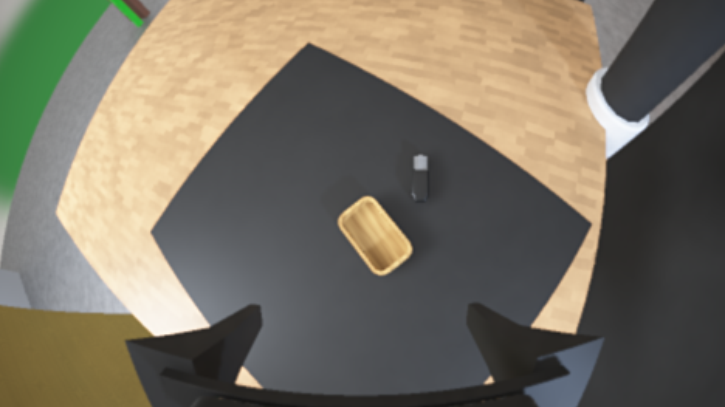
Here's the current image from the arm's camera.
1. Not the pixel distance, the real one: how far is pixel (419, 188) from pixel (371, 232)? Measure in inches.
2.4 inches
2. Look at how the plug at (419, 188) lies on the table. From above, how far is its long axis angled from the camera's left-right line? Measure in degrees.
86°
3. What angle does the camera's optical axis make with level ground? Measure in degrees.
72°
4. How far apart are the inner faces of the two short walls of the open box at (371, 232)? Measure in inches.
2.4 inches
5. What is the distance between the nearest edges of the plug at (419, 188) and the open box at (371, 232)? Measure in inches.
1.1 inches
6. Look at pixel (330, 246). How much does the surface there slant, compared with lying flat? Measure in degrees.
0°
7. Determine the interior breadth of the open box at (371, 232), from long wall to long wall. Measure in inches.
1.4 inches
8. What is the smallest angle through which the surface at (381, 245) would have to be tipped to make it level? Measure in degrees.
0°
